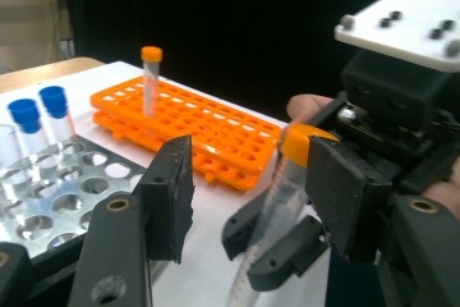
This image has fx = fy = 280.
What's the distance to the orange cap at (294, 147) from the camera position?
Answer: About 10.8 cm
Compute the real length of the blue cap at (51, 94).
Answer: About 2.1 cm
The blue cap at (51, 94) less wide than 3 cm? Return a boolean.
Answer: True
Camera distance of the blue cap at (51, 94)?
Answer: About 19.3 cm
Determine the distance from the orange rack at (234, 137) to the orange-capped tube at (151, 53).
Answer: About 13.7 cm
